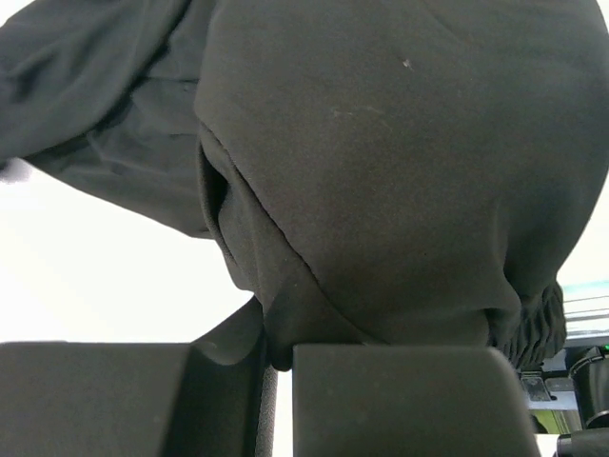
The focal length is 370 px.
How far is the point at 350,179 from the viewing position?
105mm

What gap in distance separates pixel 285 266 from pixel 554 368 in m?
0.334

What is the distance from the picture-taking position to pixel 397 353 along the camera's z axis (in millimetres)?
33

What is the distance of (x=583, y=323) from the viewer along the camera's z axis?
304mm

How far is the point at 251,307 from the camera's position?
0.333 ft

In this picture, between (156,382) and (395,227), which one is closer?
(156,382)

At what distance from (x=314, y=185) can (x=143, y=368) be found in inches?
3.09

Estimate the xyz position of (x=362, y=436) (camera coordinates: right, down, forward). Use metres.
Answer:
(0.004, 0.016, 0.029)

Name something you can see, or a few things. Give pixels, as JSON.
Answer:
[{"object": "trousers", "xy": [401, 172]}]

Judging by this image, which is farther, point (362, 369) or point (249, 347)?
point (249, 347)

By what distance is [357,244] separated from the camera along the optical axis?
0.103 m

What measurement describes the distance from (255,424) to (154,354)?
0.157 feet

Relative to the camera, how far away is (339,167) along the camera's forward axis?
10.5 cm

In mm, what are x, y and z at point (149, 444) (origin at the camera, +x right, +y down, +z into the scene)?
(-14, 19, 33)

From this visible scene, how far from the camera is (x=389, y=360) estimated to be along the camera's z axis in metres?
0.033

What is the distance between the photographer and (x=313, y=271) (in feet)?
0.334

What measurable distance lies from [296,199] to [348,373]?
7.6cm

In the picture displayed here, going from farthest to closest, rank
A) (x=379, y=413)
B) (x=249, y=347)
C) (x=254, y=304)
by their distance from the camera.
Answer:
1. (x=254, y=304)
2. (x=249, y=347)
3. (x=379, y=413)
